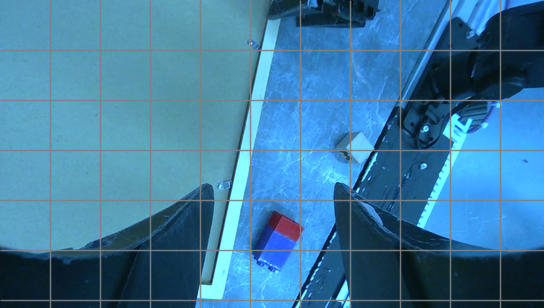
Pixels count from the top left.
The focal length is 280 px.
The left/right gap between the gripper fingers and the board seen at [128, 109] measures 158 mm left.
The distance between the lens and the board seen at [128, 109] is 300 mm.
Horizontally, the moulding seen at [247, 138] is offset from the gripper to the left.
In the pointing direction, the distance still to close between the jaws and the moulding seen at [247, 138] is 143 mm.
